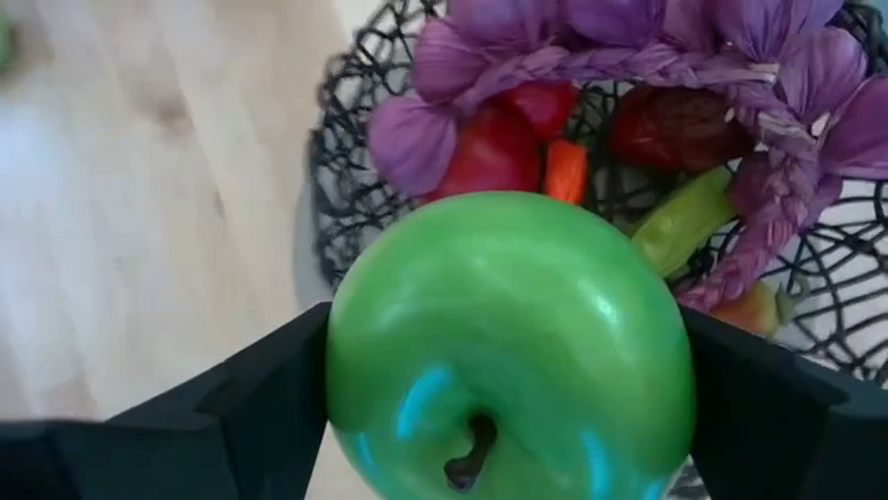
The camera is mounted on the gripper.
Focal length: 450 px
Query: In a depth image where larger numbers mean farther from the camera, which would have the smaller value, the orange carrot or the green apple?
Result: the green apple
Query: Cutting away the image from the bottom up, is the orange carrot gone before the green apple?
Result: no
